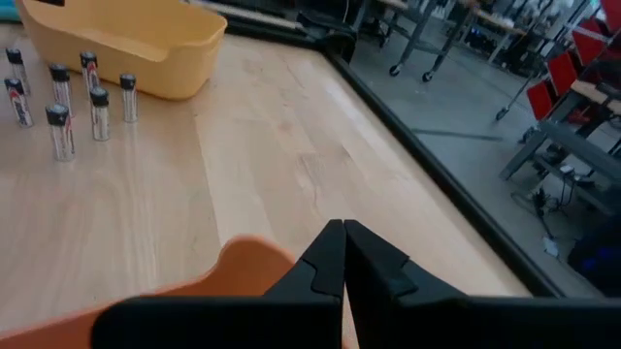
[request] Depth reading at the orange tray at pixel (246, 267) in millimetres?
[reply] around 170 mm
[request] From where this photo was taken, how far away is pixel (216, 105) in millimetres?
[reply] around 398 mm
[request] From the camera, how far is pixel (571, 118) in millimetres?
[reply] around 2169 mm
